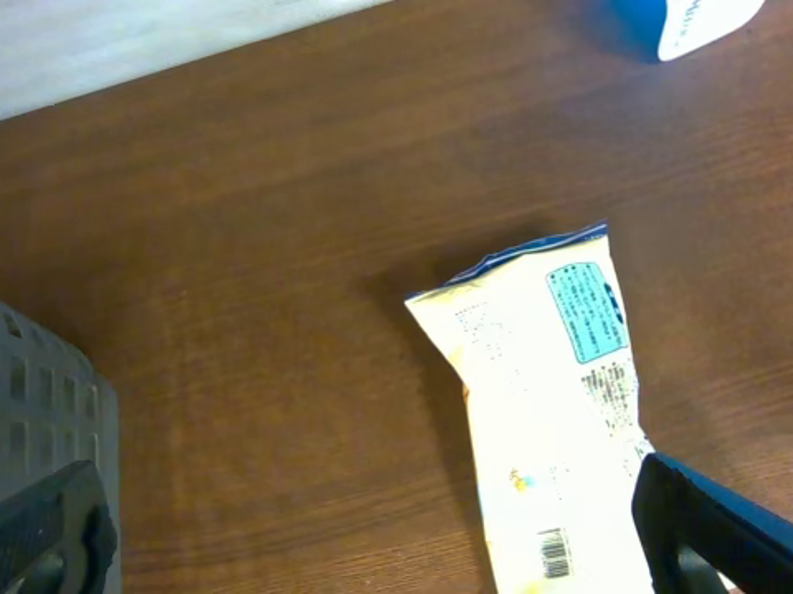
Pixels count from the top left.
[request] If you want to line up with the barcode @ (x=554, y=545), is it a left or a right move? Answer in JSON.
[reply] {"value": "right"}
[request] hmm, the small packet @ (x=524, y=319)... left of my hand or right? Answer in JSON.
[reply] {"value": "right"}
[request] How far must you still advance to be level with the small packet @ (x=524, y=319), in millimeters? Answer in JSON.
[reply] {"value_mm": 215}
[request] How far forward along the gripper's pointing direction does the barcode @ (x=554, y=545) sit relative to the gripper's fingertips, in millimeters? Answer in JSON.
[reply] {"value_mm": 141}
